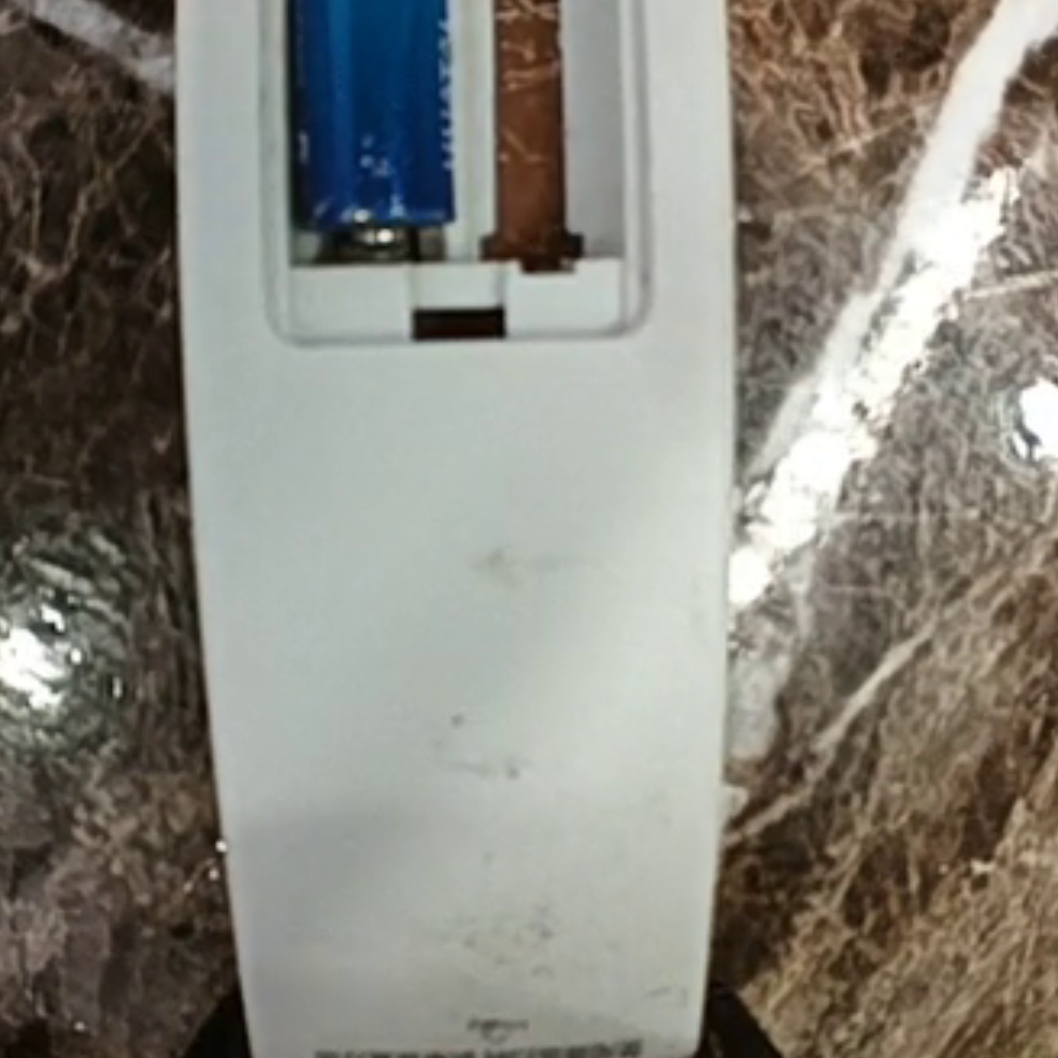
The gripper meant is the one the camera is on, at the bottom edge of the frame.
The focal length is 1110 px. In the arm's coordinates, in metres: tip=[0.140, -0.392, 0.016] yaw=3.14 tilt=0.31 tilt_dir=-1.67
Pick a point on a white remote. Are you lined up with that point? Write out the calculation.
White remote: at (449, 640)
Going straight down, the gripper lands at: (478, 1011)
Gap right in the image ≈ -0.002 m
Gap up in the image ≈ 0.044 m
Image right, in the arm's axes = (cos(yaw), sin(yaw)) = (cos(3.14), sin(3.14)) = (-1.000, 0.002)
Image up, in the arm's axes = (-sin(yaw), cos(yaw)) = (-0.002, -1.000)
Move = gap right × image right + gap up × image up = -0.002 × (-1.000, 0.002) + 0.044 × (-0.002, -1.000) = (0.002, -0.044) m
Target = tip + move = (0.140, -0.392) + (0.002, -0.044) = (0.142, -0.436) m
Distance to move = √(0.002² + (-0.044)²) = 0.044 m
Lined up (within 0.02 m)? 0.044 ≥ 0.02, so no
